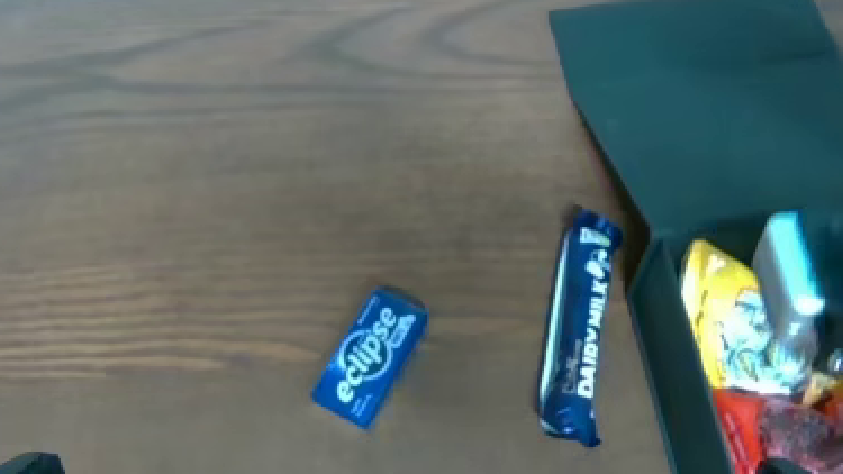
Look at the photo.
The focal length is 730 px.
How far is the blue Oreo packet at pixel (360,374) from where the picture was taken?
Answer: Approx. 43 centimeters
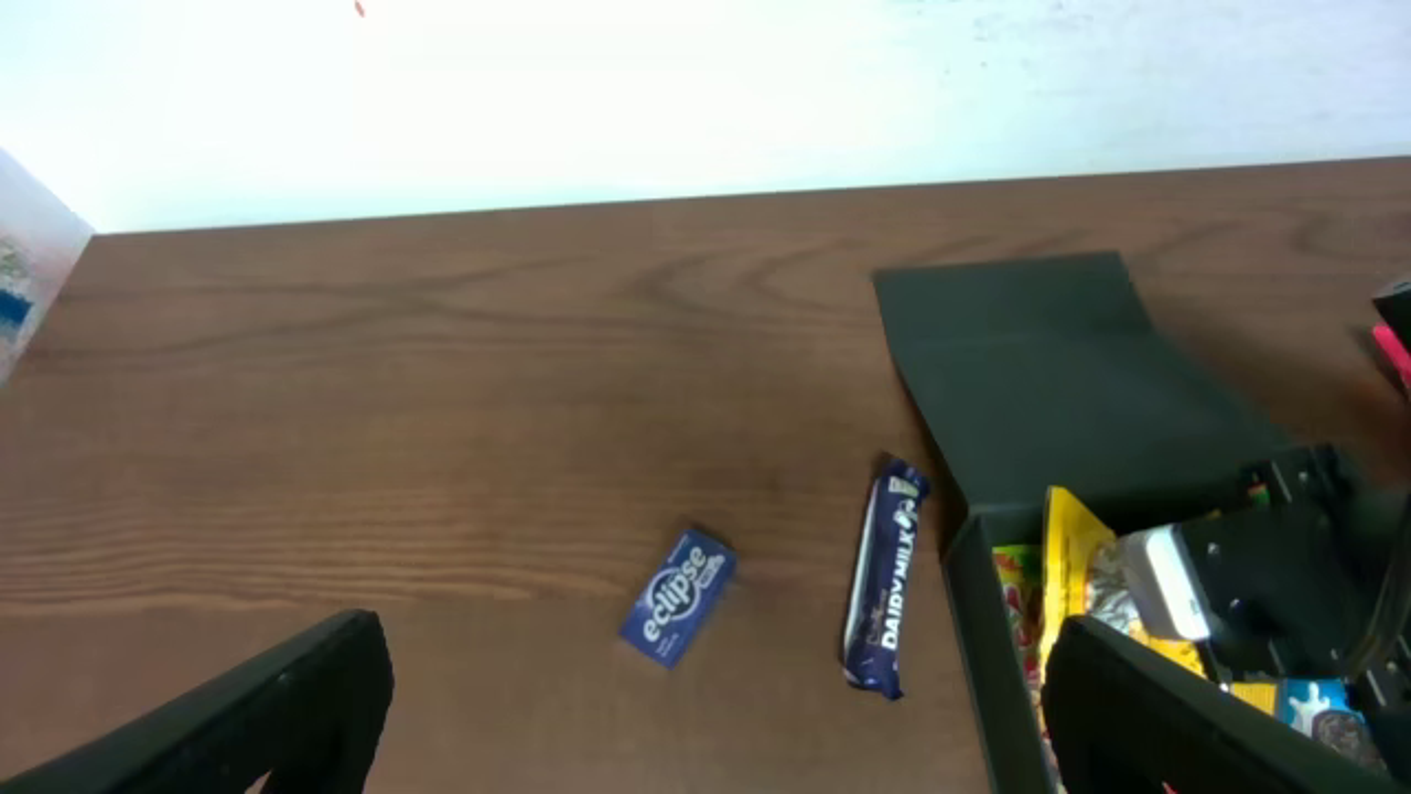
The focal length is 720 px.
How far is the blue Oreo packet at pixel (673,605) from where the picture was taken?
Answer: Approx. 43 centimeters
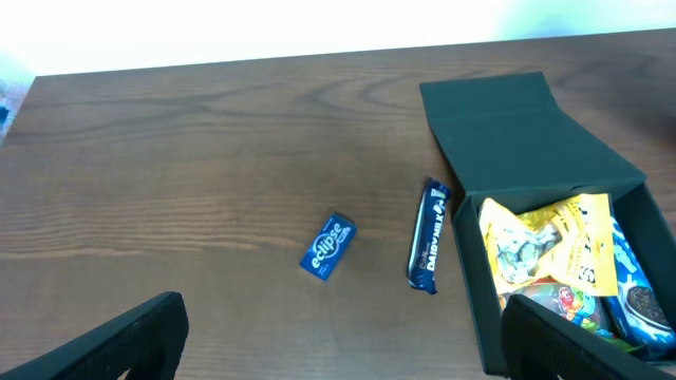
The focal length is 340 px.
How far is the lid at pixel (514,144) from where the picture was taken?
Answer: Approx. 46 centimeters
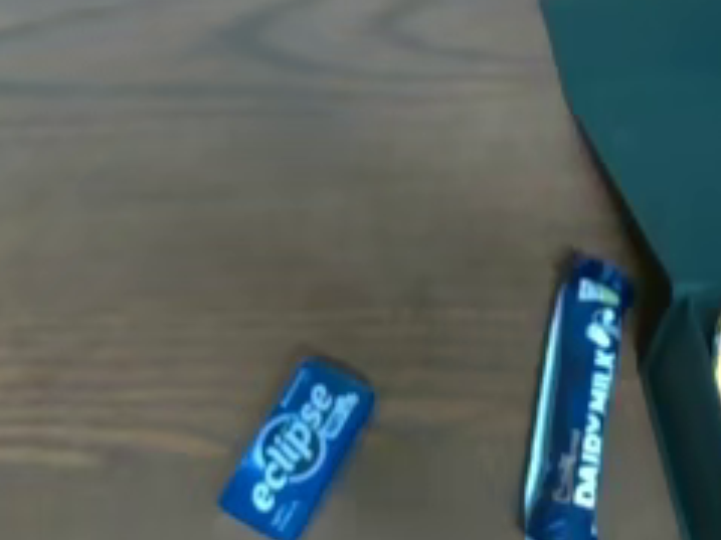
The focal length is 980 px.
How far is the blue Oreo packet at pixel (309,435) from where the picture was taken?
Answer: Approx. 44 centimeters
